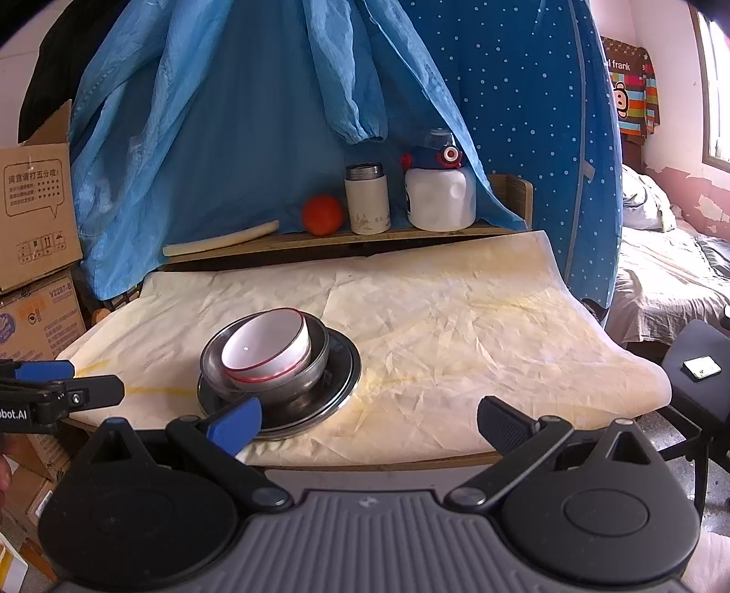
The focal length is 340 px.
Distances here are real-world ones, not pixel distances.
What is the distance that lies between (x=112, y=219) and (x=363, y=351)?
0.449m

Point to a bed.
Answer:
(661, 274)

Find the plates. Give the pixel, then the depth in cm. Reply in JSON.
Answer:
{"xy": [342, 370], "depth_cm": 31.6}

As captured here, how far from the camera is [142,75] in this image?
0.341 m

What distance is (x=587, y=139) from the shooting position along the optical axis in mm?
459

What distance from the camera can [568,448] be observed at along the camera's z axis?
2.92 inches

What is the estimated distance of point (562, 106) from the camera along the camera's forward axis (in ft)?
1.469

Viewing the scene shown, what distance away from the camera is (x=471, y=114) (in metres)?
0.511

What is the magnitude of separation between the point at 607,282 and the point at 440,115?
1.491 feet

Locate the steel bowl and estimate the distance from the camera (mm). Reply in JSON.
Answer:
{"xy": [314, 365], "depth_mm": 292}

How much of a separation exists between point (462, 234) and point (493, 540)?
531mm

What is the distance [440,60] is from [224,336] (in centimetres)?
55.0

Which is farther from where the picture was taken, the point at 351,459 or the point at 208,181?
the point at 208,181

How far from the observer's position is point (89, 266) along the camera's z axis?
1.413 feet

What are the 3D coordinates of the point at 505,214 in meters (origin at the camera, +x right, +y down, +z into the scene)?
(0.215, -0.162, 0.488)

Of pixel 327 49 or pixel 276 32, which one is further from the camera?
pixel 276 32

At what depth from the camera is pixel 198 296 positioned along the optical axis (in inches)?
22.13

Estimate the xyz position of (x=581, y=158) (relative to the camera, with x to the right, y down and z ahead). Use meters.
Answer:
(0.388, -0.290, 0.483)

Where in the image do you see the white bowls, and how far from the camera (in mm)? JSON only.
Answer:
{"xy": [266, 347], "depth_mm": 295}

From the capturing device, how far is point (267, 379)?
27.6 centimetres
